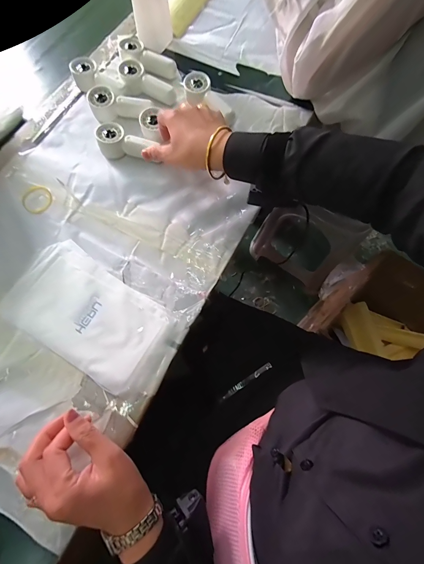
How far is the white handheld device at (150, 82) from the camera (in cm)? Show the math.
Edges: (118, 65), (172, 105)
Actual span ≈ 12.1 cm
Apparent span = sqrt((172 - 118)^2 + (105 - 65)^2) = 67 px
Focal length ≈ 280 px
Distance from the camera = focal length * actual span / apparent span = 280 * 12.1 / 67 = 50.6 cm
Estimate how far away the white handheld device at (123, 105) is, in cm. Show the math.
Edges: (90, 109), (152, 102)
Actual span ≈ 10.8 cm
Apparent span = sqrt((152 - 90)^2 + (109 - 102)^2) = 62 px
Distance from the camera = focal length * actual span / apparent span = 280 * 10.8 / 62 = 48.8 cm
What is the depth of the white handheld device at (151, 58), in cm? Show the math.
Edges: (117, 44), (178, 72)
Actual span ≈ 12.6 cm
Apparent span = sqrt((178 - 117)^2 + (72 - 44)^2) = 67 px
Distance from the camera = focal length * actual span / apparent span = 280 * 12.6 / 67 = 52.7 cm
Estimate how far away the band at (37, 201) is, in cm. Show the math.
Edges: (21, 199), (53, 199)
Actual span ≈ 5.1 cm
Apparent span = 53 - 21 = 32 px
Distance from the camera = focal length * actual span / apparent span = 280 * 5.1 / 32 = 44.6 cm
